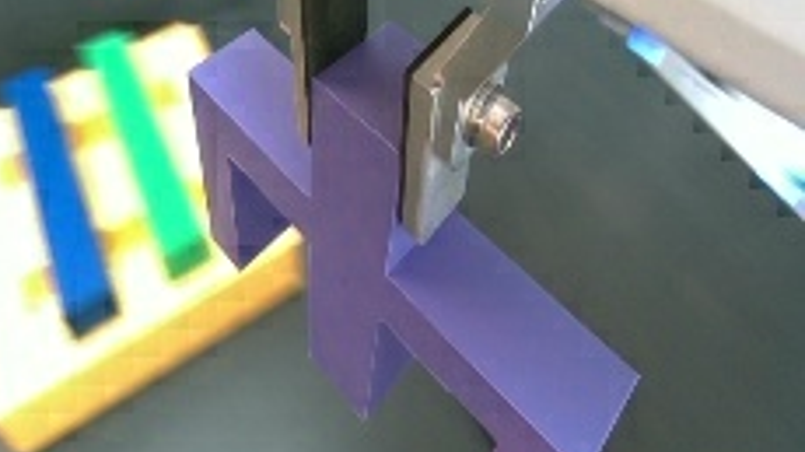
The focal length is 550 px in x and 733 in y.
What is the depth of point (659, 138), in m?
0.343
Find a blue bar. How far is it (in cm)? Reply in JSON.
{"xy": [50, 176], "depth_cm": 40.9}
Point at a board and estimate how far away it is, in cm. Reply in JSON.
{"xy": [64, 317], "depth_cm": 36.3}
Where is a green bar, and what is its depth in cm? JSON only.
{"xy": [148, 134], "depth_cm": 43.4}
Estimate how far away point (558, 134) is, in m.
0.380
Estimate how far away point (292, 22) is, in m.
0.137
